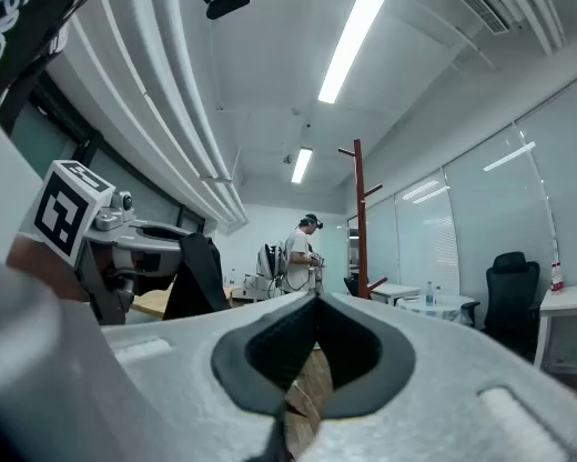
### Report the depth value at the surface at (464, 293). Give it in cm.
127.5

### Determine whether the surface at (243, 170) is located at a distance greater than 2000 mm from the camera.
Yes

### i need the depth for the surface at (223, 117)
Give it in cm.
237.4

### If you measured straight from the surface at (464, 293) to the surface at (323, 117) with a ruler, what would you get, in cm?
322.9

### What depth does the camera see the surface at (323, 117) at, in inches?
92.5

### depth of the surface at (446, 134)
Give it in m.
1.464

